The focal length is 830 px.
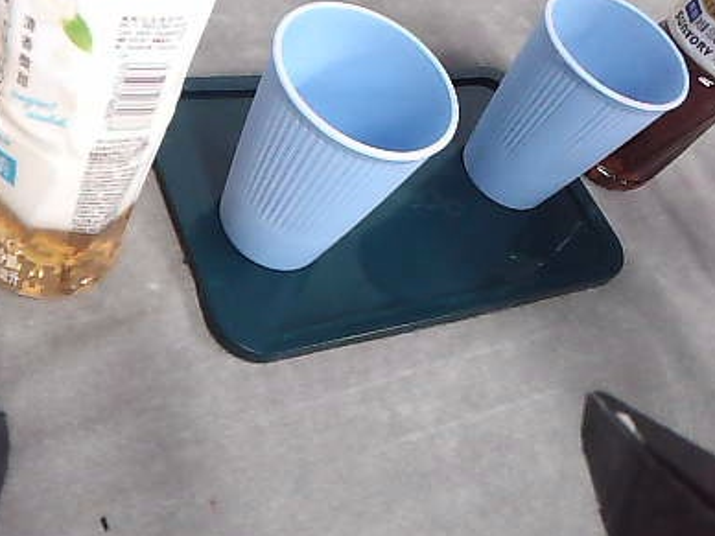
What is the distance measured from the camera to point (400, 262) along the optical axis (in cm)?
44.3

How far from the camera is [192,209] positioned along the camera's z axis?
1.313 feet

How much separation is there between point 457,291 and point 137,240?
170 millimetres

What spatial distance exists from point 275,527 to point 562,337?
203mm

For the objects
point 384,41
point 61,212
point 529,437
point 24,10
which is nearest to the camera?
point 24,10

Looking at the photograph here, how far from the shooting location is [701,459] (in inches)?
4.04

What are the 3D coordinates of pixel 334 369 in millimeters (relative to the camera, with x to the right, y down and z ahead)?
(-11, 47, 394)

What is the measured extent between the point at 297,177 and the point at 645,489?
24.8 cm

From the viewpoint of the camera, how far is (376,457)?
0.380 metres

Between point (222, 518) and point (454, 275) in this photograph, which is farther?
point (454, 275)

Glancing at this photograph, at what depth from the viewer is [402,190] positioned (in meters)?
0.471

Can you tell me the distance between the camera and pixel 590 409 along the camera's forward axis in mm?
122

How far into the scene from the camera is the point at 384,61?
0.372 m

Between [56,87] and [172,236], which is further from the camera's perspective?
[172,236]

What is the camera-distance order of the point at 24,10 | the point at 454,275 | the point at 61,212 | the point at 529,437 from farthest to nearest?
the point at 454,275, the point at 529,437, the point at 61,212, the point at 24,10

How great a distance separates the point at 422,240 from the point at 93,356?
0.191m

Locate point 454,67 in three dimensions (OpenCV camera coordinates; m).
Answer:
(0.064, -0.134, 0.556)

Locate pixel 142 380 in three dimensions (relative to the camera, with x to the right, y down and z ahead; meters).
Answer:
(-0.090, 0.047, 0.349)

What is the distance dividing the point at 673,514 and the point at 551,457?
0.334m

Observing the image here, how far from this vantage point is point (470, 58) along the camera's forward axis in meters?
0.568

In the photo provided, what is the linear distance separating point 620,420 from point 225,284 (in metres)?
0.289

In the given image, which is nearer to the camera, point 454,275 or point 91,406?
point 91,406

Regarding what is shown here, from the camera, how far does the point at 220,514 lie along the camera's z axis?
336 mm
